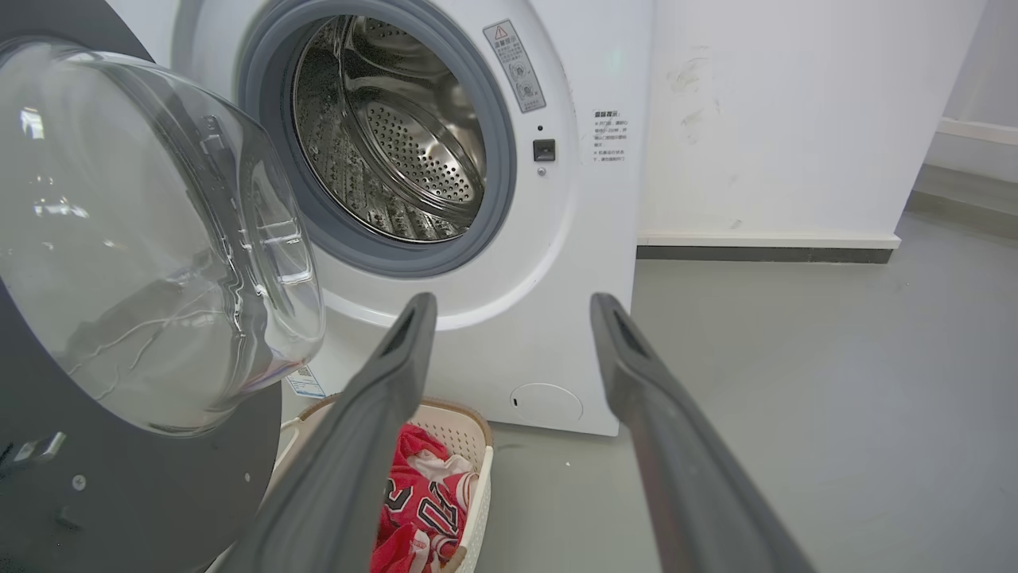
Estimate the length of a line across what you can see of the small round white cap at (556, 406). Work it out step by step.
Actual size ≈ 11.1 cm
Edges: (512, 399), (582, 411)
Apparent size = √((582 - 512)² + (411 - 399)²) = 71 px
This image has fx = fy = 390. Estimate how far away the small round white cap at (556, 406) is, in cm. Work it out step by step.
Distance = focal length · actual size / apparent size = 390 · 11.1 / 71 = 61.0 cm
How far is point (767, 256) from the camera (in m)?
1.009
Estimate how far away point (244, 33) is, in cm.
40.5
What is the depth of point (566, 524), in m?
0.550
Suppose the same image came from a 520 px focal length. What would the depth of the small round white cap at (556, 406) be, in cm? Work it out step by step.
Distance = focal length · actual size / apparent size = 520 · 11.1 / 71 = 81.3 cm
